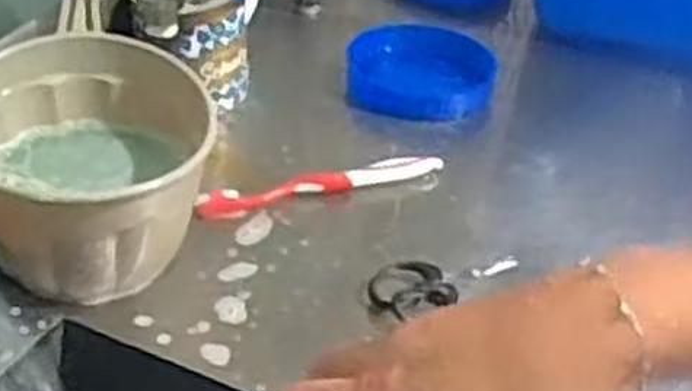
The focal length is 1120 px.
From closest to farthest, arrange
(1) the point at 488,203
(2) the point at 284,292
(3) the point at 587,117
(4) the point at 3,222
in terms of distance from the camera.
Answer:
(4) the point at 3,222, (2) the point at 284,292, (1) the point at 488,203, (3) the point at 587,117

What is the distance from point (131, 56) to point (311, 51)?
1.061ft

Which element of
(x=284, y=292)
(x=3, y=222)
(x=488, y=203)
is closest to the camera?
(x=3, y=222)

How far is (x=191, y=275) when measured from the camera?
2.459 ft

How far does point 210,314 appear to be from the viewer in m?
0.722

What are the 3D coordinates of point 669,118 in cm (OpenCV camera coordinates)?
(26.6, -6.3, 94.2)

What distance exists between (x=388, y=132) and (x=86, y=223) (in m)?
0.317

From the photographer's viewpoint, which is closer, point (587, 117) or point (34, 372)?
point (34, 372)

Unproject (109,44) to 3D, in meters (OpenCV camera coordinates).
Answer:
(-0.164, -0.104, 0.768)

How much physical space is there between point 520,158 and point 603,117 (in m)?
0.101

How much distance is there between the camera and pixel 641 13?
974 millimetres

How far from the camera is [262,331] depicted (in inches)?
27.99

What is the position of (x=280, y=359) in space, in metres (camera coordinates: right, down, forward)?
(-0.040, 0.100, 0.689)

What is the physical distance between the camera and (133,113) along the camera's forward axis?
78.9 cm

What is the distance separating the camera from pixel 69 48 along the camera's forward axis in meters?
0.770

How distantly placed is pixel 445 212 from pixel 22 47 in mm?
320

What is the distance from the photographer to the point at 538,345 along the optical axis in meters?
0.371

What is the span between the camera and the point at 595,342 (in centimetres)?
36.4

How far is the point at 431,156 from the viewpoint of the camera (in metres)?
0.858

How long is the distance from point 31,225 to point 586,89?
1.656 feet

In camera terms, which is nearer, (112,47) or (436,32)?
(112,47)

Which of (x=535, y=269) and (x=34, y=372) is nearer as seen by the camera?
(x=34, y=372)

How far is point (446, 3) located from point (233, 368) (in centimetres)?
53.0
